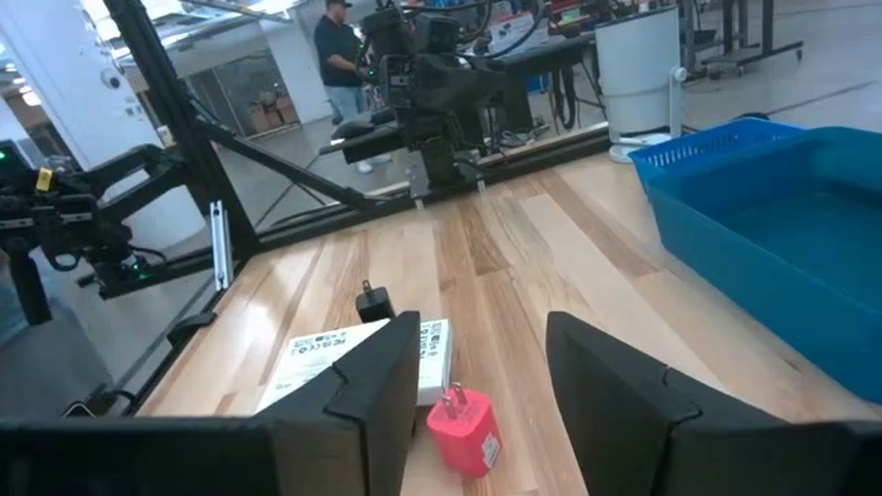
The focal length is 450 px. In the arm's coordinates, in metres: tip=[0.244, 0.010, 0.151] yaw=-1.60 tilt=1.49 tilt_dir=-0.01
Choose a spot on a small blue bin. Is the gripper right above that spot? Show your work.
Small blue bin: pixel (769, 219)
Where the gripper would land: below the picture
Error right in the picture ~ 0.274 m
Error up in the picture ~ 0.310 m
Picture right, in the arm's axes = (cos(yaw), sin(yaw)) = (cos(-1.60), sin(-1.60)) = (-0.029, -1.000)
Picture up, in the arm's axes = (-sin(yaw), cos(yaw)) = (1.000, -0.029)
Move = error right * picture right + error up * picture up = 0.274 * (-0.029, -1.000) + 0.310 * (1.000, -0.029) = (0.302, -0.283) m
Goal = tip + move = (0.244, 0.010) + (0.302, -0.283) = (0.546, -0.273) m
Distance to move = sqrt(0.302**2 + (-0.283)**2) = 0.414 m
Lined up (within 0.02 m)? 0.414 >= 0.02, so no
